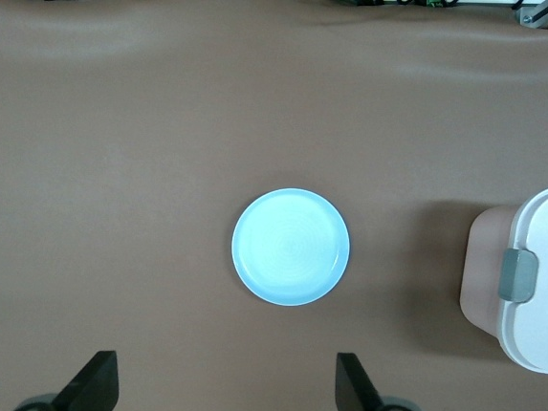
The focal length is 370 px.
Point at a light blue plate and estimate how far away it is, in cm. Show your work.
Location: (290, 241)
Edge pixels: (249, 205), (331, 288)
Apparent span = sqrt((331 - 249)**2 + (288 - 205)**2) = 117 px
True span ~ 18.6 cm
Depth = focal length * true span / apparent span = 370 * 18.6 / 117 = 58.8 cm
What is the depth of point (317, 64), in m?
0.59
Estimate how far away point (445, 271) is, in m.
0.61
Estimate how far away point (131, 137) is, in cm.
59.5
